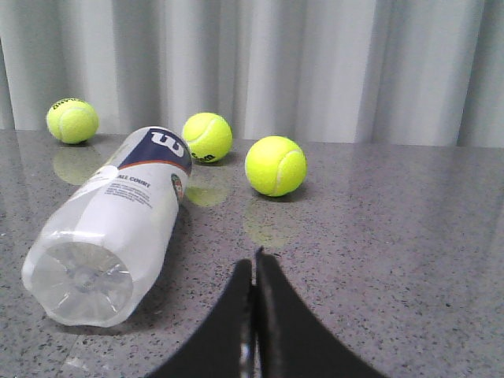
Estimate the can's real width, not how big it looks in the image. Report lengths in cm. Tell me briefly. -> A gripper closing on the can needs an opening of about 7.4 centimetres.
